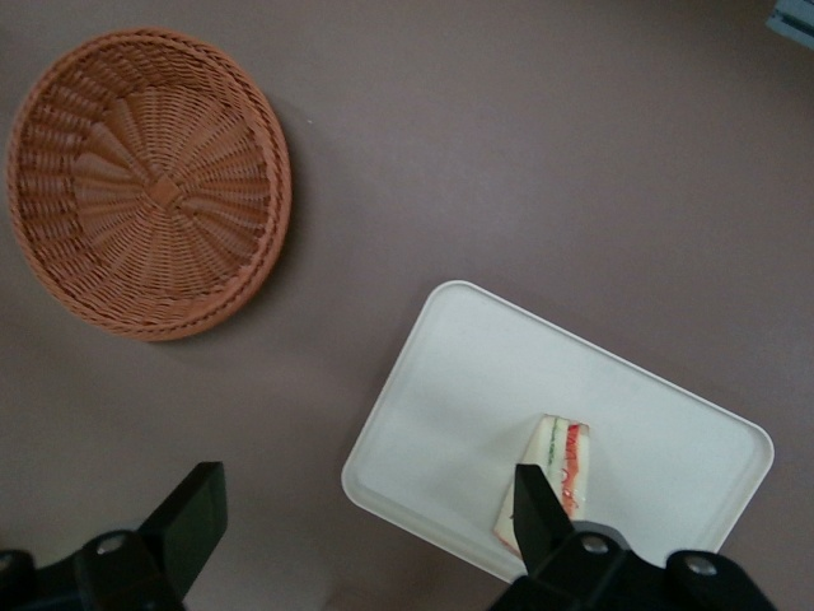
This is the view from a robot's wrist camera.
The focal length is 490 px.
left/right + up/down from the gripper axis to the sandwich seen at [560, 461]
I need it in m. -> right 0.160 m / down 0.144 m
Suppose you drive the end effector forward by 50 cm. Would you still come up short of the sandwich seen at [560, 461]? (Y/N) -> N
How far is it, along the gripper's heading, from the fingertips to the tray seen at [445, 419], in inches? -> approximately 13.4 in
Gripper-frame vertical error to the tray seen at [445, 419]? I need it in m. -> down 0.118 m
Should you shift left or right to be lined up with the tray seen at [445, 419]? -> right
